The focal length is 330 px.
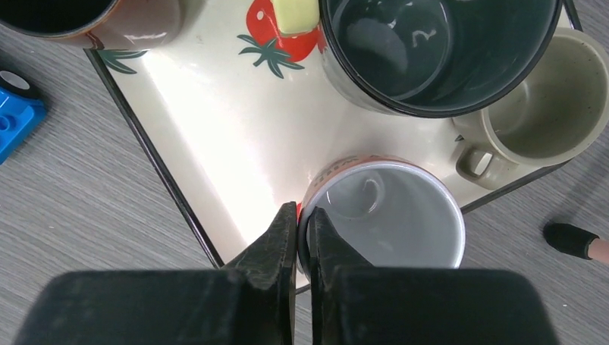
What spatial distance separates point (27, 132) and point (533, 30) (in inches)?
10.77

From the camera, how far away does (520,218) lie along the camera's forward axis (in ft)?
0.749

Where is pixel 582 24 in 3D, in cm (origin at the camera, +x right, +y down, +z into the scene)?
(17.9, -9.5, 20.6)

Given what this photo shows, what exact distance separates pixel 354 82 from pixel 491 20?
0.261 ft

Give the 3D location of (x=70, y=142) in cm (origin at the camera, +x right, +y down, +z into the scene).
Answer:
(-15.4, -2.0, 21.6)

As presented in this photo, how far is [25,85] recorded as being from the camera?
0.201 m

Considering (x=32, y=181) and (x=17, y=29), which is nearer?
(x=17, y=29)

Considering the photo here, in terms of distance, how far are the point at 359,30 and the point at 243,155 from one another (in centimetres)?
10.6

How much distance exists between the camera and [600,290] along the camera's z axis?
0.781ft

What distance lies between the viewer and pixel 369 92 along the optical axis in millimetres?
125

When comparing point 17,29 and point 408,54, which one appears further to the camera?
point 408,54

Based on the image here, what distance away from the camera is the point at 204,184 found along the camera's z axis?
0.708 feet

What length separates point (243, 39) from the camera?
0.668 ft

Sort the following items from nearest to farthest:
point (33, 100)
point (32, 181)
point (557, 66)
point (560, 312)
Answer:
1. point (557, 66)
2. point (33, 100)
3. point (32, 181)
4. point (560, 312)

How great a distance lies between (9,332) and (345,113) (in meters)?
0.287

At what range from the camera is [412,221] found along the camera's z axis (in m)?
0.161

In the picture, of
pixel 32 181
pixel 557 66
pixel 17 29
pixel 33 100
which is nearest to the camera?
pixel 17 29

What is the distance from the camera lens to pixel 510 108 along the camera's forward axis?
0.204 m

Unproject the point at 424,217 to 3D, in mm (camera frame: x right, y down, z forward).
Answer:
(56, 21, 152)

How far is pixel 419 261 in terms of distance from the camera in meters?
0.150

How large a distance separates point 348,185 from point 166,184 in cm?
11.3

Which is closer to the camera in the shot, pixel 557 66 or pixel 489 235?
pixel 557 66

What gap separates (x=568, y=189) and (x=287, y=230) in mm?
225
